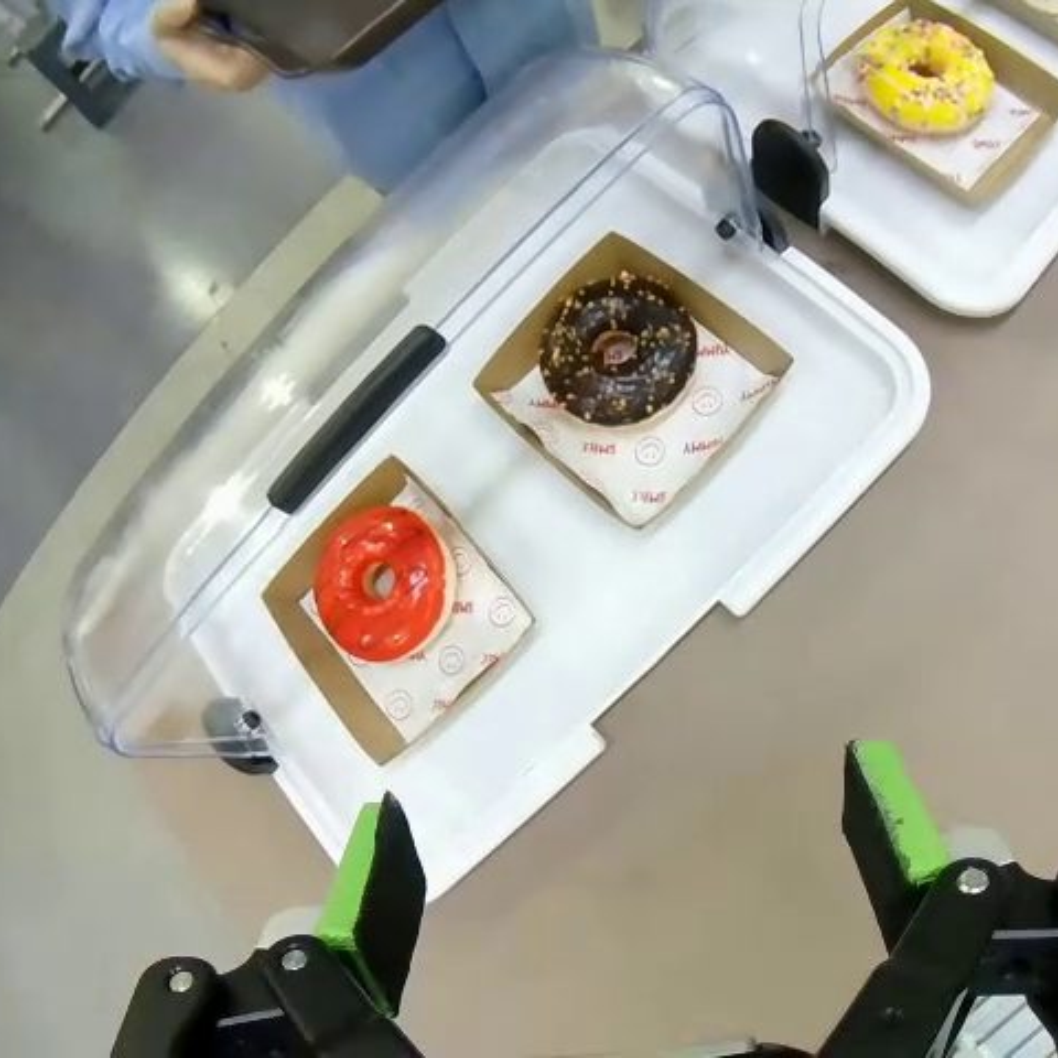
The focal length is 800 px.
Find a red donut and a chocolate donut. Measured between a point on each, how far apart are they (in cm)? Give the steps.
Red donut: pixel (386, 567), depth ≈ 47.8 cm
Chocolate donut: pixel (622, 340), depth ≈ 45.3 cm
Gap in the image plane ≈ 19.4 cm
Depth gap = 47.8 - 45.3 = 2.5 cm
Distance = sqrt(gap in the image plane^2 + depth gap^2) = sqrt(19.4^2 + 2.5^2) = 19.6 cm
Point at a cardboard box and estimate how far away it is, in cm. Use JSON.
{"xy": [611, 254], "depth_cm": 46.6}
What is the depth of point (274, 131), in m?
1.801
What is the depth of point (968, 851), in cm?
10.5
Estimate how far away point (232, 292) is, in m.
1.741
